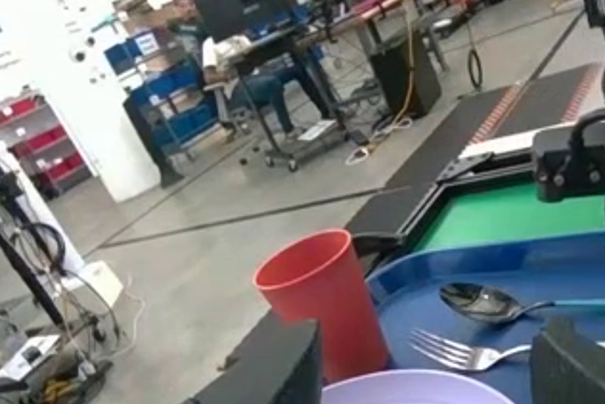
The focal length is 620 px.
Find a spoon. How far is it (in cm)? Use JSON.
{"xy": [481, 301], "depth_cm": 51.3}
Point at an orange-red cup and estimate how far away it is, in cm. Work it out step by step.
Position in the image: (311, 286)
Edge pixels: (289, 321), (369, 294)
Apparent size = sqrt((369 - 289)^2 + (321 - 294)^2) = 84 px
Actual size ≈ 6.5 cm
Distance from the camera = focal length * actual size / apparent size = 620 * 6.5 / 84 = 48.0 cm
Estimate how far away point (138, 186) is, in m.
5.469
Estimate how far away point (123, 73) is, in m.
5.355
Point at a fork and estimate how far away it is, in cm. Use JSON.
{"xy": [464, 357], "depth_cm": 47.8}
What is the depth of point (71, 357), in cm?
292.2
